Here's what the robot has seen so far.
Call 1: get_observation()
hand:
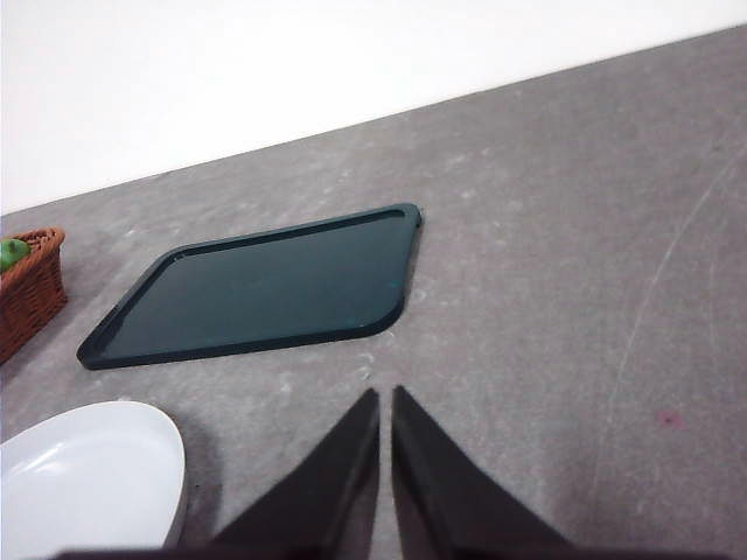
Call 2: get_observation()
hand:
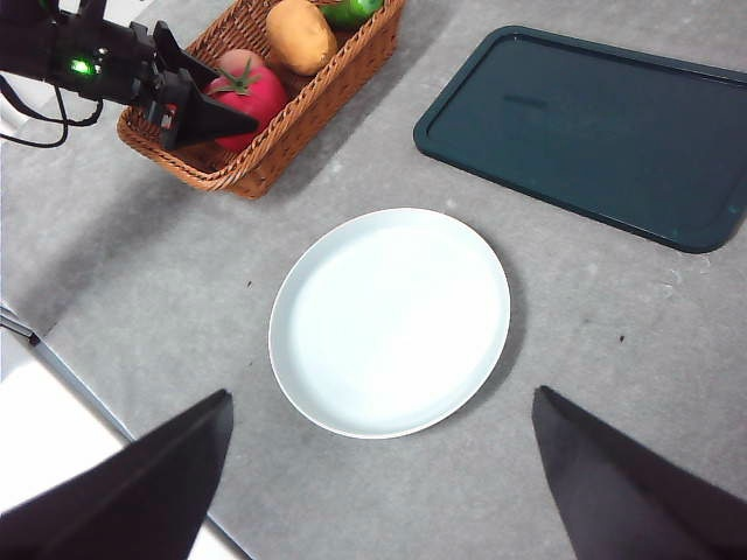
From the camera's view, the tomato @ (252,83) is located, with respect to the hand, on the left.
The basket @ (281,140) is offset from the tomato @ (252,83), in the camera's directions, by 2.6 cm to the right, 5.3 cm down and 0.6 cm back.
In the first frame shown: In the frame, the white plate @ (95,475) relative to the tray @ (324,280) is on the left.
